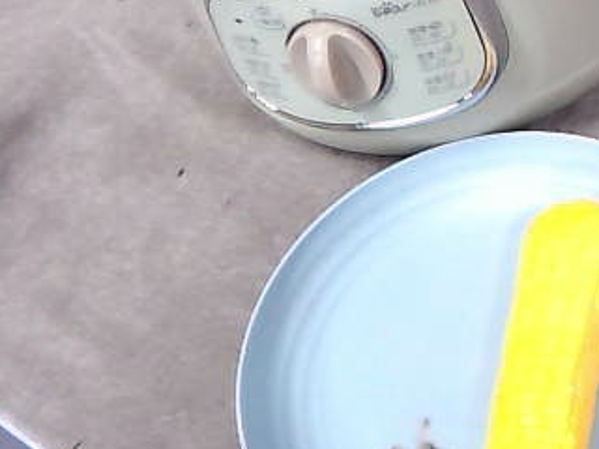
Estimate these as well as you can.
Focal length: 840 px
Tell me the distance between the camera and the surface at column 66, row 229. roughly 48.0 centimeters
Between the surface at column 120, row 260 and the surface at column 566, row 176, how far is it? roughly 22.9 centimeters
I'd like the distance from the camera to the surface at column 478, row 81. roughly 33.5 centimeters
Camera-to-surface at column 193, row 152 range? roughly 47.7 centimeters
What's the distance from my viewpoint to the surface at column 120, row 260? roughly 44.8 centimeters
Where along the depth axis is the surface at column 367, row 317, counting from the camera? roughly 36.0 centimeters
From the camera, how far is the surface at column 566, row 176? roughly 35.0 centimeters
